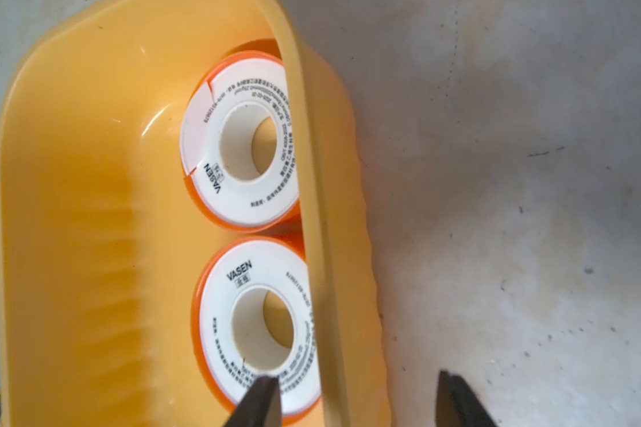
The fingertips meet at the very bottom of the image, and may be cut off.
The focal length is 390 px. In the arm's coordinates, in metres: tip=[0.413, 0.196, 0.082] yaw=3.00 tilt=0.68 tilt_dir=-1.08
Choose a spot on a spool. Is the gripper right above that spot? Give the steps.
Spool: at (261, 319)
Spot straight below the gripper: (417, 323)
Offset right in the picture ≈ -0.067 m
Offset up in the picture ≈ -0.004 m
Picture right, in the arm's axes = (cos(yaw), sin(yaw)) = (cos(3.00), sin(3.00)) = (-0.990, 0.141)
Picture up, in the arm's axes = (-sin(yaw), cos(yaw)) = (-0.141, -0.990)
Move = offset right · picture right + offset up · picture up = -0.067 · (-0.990, 0.141) + (-0.004) · (-0.141, -0.990) = (0.067, -0.005) m
Goal = tip + move = (0.413, 0.196) + (0.067, -0.005) = (0.480, 0.191) m
Length of the move = √(0.067² + (-0.005)²) = 0.067 m
Lined up (within 0.02 m)? 0.067 ≥ 0.02, so no
